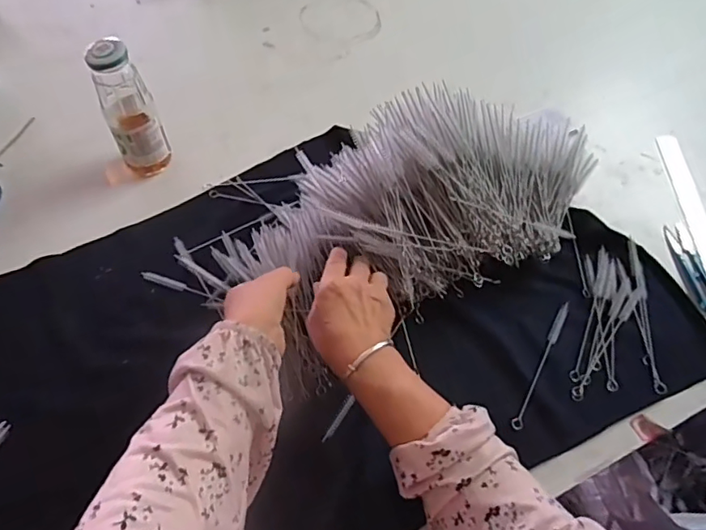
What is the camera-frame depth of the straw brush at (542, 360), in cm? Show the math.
Edge pixels: (566, 302), (514, 429)
Physical size across the line of sight: about 14.5 cm
Size in the image = sqrt((566 - 514)^2 + (429 - 302)^2) = 137 px
Focal length: about 530 px
Distance = focal length * physical size / size in the image = 530 * 14.5 / 137 = 56.1 cm
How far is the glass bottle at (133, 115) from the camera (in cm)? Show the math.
Edge pixels: (103, 37), (153, 175)
Physical size across the line of sight: about 17.4 cm
Size in the image = sqrt((153 - 103)^2 + (175 - 37)^2) = 147 px
Distance = focal length * physical size / size in the image = 530 * 17.4 / 147 = 62.7 cm
